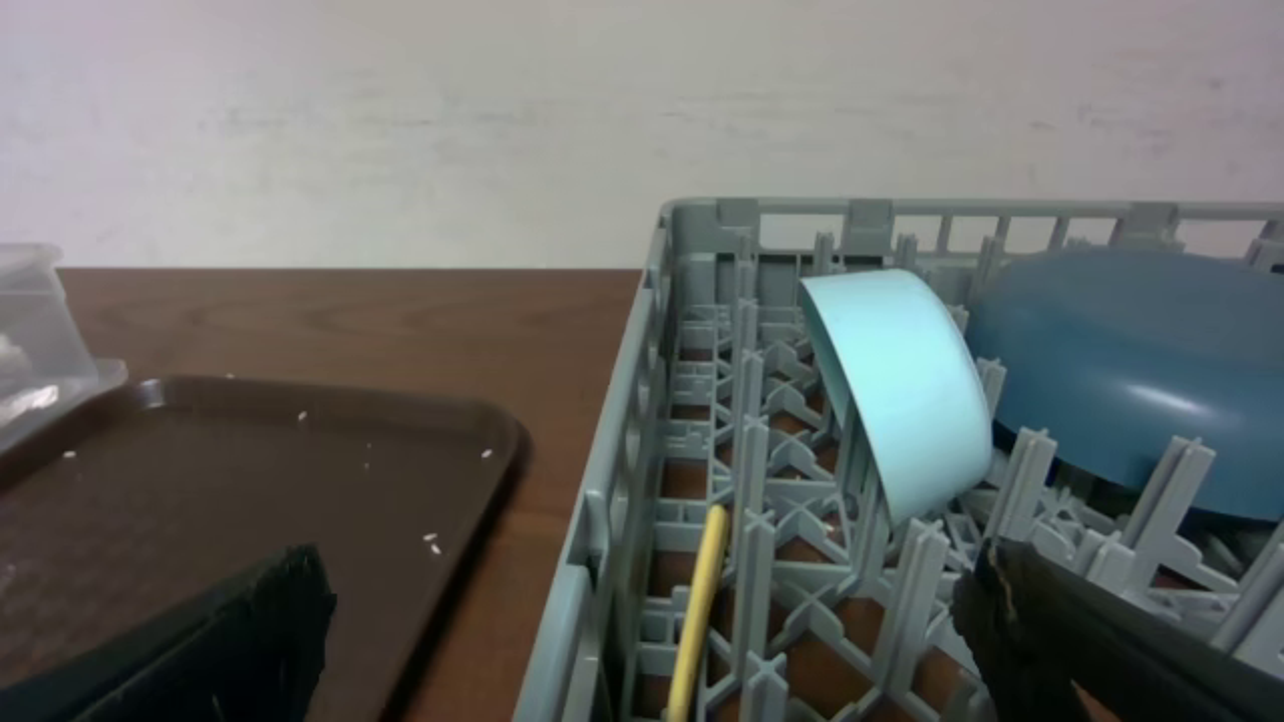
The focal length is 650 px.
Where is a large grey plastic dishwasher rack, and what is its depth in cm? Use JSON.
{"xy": [715, 362], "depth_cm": 43.9}
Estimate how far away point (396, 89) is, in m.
0.555
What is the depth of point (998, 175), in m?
0.551
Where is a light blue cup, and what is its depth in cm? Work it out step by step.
Pixel: (897, 370)
Endpoints: (858, 272), (948, 498)
Apparent size = sqrt((948 - 858)^2 + (498 - 272)^2) = 243 px
Physical size ≈ 9.8 cm
Distance = focal length * physical size / apparent size = 650 * 9.8 / 243 = 26.2 cm
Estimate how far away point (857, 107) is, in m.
0.533
